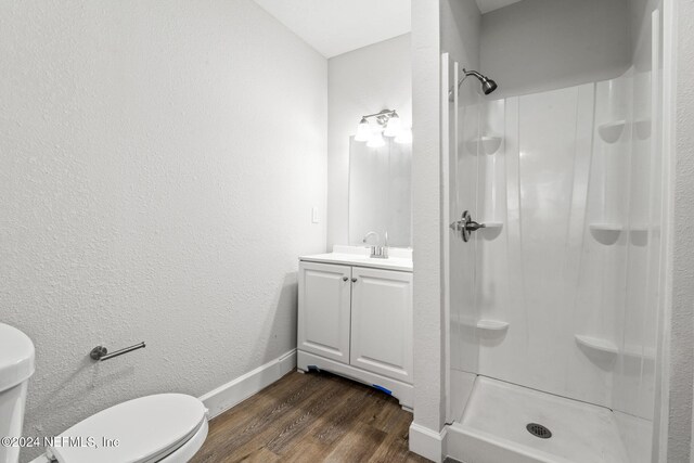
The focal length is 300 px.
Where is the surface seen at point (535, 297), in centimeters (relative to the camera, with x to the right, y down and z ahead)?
(116, 41, 187)

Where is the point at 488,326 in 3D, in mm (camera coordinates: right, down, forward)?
(911, 614, 1956)

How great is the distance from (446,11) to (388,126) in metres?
0.89

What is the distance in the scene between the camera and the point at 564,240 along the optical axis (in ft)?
5.88

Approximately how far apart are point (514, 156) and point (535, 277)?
76 cm

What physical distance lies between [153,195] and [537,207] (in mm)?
2131

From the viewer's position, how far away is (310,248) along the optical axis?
2475mm

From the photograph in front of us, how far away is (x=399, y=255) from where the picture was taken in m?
2.27

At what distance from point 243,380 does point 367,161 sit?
5.78 ft

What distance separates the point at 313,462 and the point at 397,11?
2.63 metres

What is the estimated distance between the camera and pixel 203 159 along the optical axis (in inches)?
65.4

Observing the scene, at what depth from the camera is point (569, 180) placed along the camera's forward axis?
177 cm

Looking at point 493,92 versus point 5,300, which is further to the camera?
point 493,92

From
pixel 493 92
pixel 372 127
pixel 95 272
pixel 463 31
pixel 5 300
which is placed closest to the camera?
pixel 5 300

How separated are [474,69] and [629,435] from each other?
6.65 feet

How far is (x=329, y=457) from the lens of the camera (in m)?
1.42

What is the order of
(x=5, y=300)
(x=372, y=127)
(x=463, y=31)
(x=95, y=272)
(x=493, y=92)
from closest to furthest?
(x=5, y=300), (x=95, y=272), (x=463, y=31), (x=493, y=92), (x=372, y=127)

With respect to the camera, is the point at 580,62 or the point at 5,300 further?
the point at 580,62

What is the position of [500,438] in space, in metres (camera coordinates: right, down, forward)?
(0.69, 0.93, 1.37)

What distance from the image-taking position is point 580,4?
1741 mm

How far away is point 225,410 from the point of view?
1.75m

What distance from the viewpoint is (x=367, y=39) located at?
2322mm

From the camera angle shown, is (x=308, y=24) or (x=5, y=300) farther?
(x=308, y=24)
